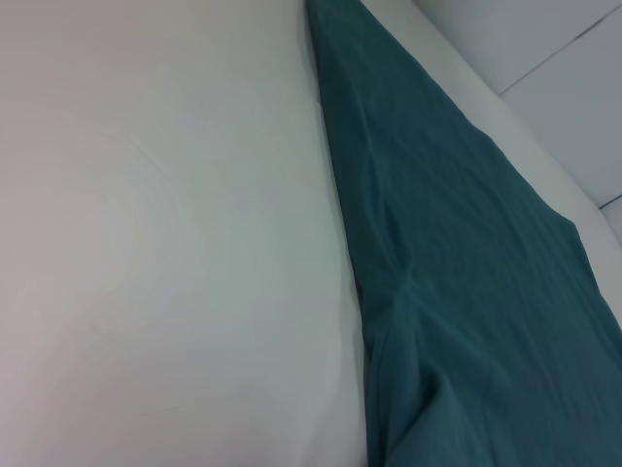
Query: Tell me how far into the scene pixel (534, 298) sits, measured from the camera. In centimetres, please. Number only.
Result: 53.6
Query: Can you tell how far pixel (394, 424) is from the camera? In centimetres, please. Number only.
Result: 26.4
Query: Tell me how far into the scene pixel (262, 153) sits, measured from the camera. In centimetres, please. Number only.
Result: 31.6
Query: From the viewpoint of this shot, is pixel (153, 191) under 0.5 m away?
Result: yep
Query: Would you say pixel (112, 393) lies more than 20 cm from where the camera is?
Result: nope
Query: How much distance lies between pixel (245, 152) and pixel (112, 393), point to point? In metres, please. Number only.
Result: 0.160
